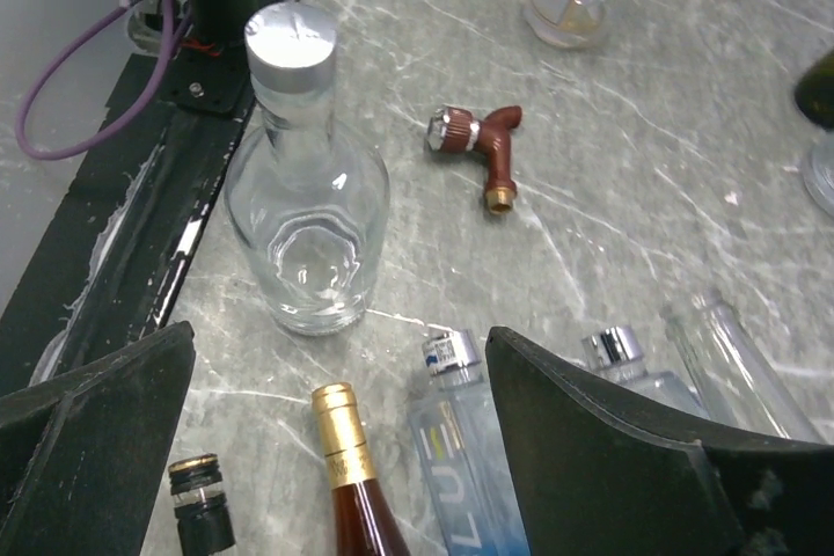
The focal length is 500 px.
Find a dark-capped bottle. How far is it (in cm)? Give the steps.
Position in the image: (205, 533)
Edge pixels: (175, 513), (226, 502)
Span in pixels = sqrt((226 - 175)^2 + (513 - 502)^2) = 52 px
Physical span: about 2.7 cm
Depth = focal length * physical span / span in pixels = 500 * 2.7 / 52 = 26.0 cm
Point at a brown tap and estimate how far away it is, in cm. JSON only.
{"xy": [458, 133], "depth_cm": 41.7}
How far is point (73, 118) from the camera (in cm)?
44.6
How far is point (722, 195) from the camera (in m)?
0.440
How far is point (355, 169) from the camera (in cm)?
25.0
